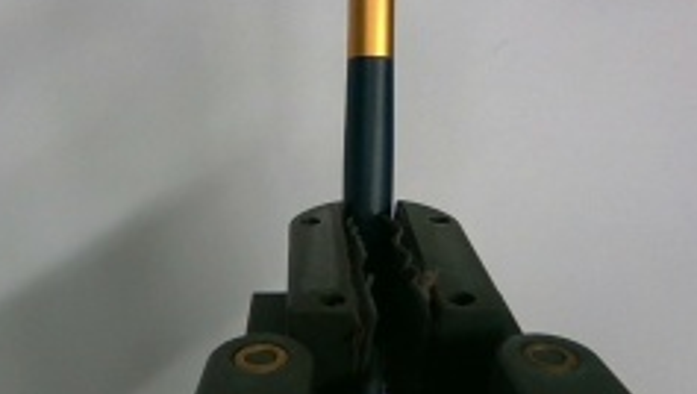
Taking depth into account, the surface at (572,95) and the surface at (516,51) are 22 millimeters apart.
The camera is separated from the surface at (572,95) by 199 millimeters.
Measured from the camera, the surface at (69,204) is 142 millimeters away.
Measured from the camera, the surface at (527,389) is 68 millimeters away.
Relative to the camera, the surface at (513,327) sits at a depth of 79 millimeters.
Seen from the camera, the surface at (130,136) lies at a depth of 150 millimeters.
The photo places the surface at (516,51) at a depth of 195 millimeters.
